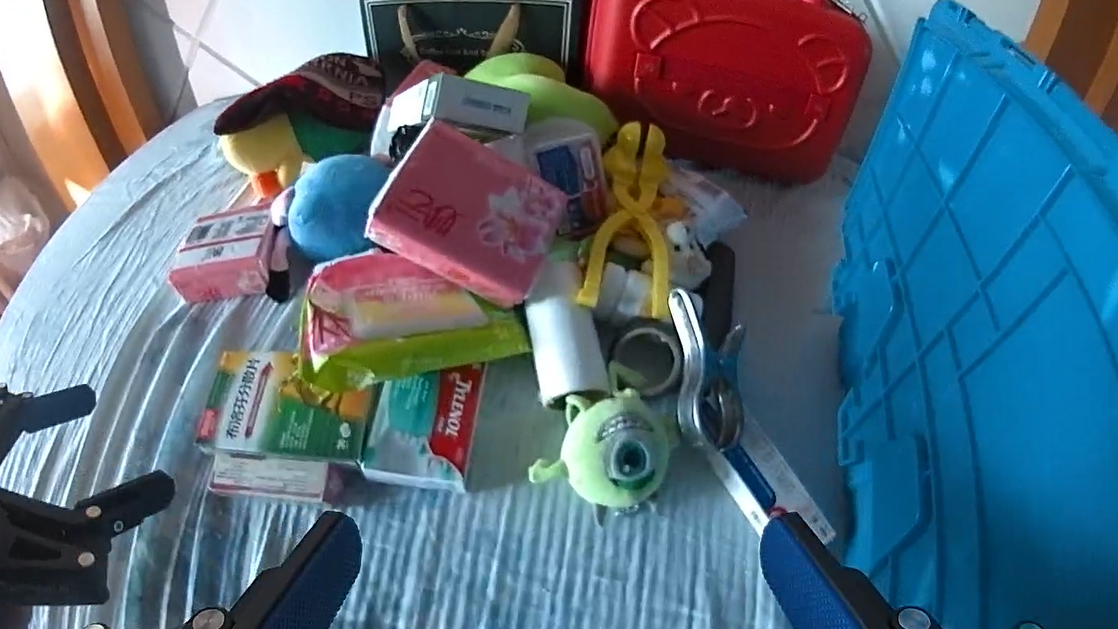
How wide should I open the fingers to get around the white roll seen at x=569, y=359?
1.7in
Kindly provide the distance between the blue container seen at x=968, y=328 and the yellow plastic clip seen at x=634, y=163.
12.0in
